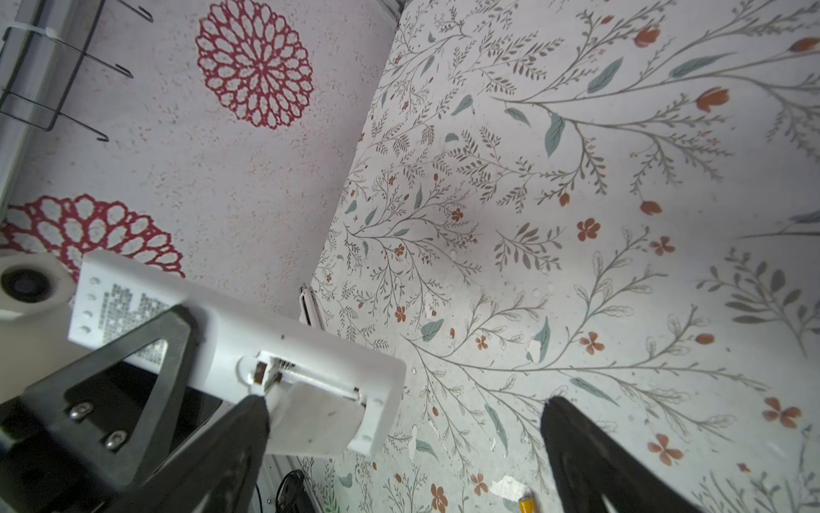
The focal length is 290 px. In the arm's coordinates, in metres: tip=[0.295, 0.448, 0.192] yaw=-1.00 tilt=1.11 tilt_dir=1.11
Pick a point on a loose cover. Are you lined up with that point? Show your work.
Loose cover: pixel (314, 417)
Spot straight below the gripper: (574, 396)
Gap right in the picture ≈ -0.068 m
Gap up in the picture ≈ -0.005 m
Picture right, in the arm's axes = (cos(yaw), sin(yaw)) = (cos(-1.00), sin(-1.00)) = (0.540, -0.841)
Picture up, in the arm's axes = (-sin(yaw), cos(yaw)) = (0.841, 0.540)
Move = gap right × picture right + gap up × picture up = -0.068 × (0.540, -0.841) + (-0.005) × (0.841, 0.540) = (-0.041, 0.054) m
Goal = tip + move = (0.295, 0.448) + (-0.041, 0.054) = (0.254, 0.502) m
Length of the move = √((-0.041)² + 0.054²) = 0.068 m
Lined up (within 0.02 m)? 0.068 ≥ 0.02, so no
